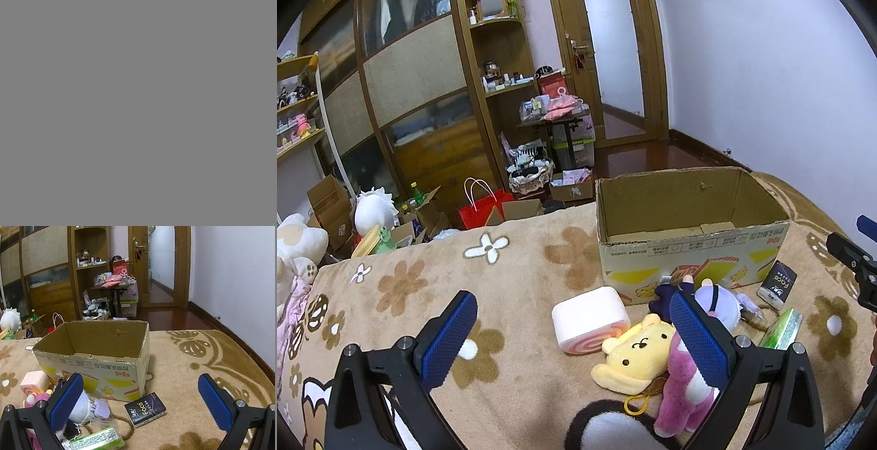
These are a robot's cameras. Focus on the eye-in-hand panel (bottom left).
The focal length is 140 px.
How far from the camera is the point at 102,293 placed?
59.84 inches

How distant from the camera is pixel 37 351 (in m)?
0.23

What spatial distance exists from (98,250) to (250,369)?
65.15 inches

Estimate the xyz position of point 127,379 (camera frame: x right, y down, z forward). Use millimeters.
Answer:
(-17, 69, 218)

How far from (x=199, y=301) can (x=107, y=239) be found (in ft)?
4.91

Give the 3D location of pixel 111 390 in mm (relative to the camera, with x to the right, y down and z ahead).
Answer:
(-51, 100, 245)

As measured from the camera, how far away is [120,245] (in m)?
1.55

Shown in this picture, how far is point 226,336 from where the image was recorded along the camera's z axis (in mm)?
485

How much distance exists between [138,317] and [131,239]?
3.635ft

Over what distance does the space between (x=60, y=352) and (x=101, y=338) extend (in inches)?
5.09

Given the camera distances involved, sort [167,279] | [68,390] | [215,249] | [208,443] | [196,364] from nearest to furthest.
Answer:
[68,390] < [208,443] < [196,364] < [215,249] < [167,279]

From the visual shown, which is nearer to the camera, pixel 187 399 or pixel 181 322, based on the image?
pixel 187 399

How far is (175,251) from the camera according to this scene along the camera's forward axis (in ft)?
5.41

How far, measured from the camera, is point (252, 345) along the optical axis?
88.4 centimetres

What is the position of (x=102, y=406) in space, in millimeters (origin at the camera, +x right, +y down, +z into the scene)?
(-64, 124, 220)

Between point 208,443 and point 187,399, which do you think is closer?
point 208,443

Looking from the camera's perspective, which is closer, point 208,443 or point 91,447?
point 91,447

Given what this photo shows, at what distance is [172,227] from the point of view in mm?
1464

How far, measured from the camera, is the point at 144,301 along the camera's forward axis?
204.0cm

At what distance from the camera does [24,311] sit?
134.6 centimetres

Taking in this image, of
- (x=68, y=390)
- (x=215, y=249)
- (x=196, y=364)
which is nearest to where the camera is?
(x=68, y=390)

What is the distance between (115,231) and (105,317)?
1227 millimetres

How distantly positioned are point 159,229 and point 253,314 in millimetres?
1666
